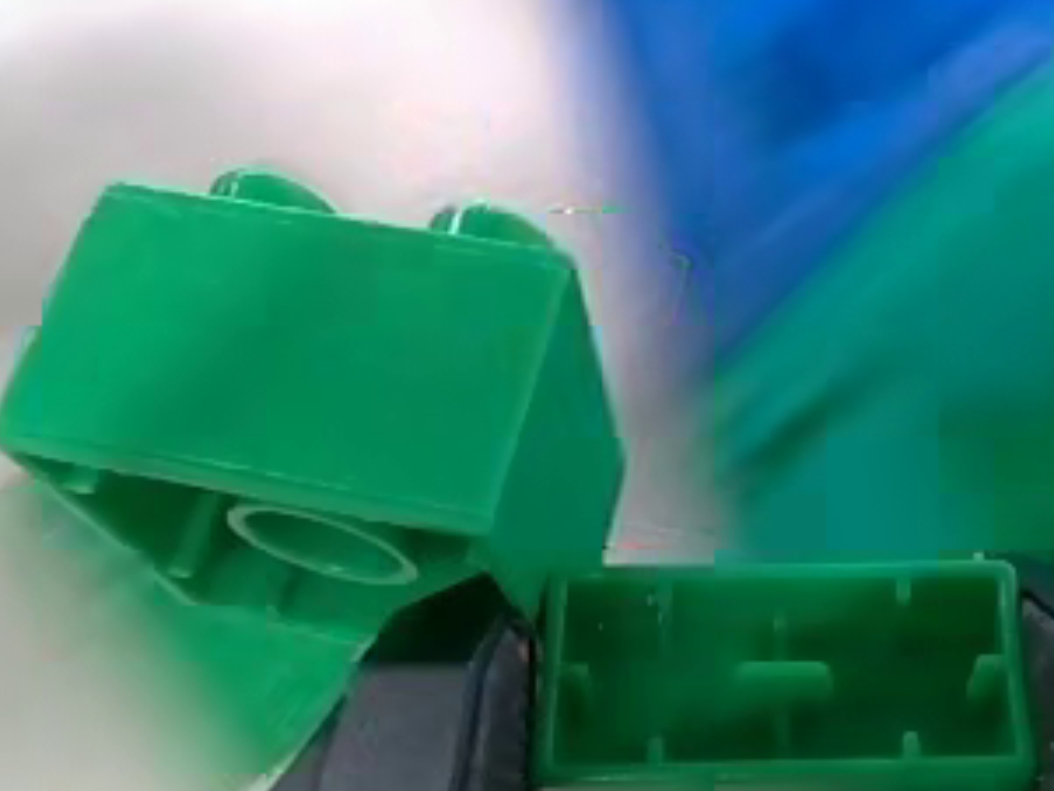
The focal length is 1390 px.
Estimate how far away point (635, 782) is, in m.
0.087
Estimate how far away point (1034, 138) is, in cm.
15.2
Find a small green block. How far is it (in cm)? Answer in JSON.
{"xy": [835, 694], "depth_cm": 8.9}
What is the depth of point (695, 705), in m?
0.090
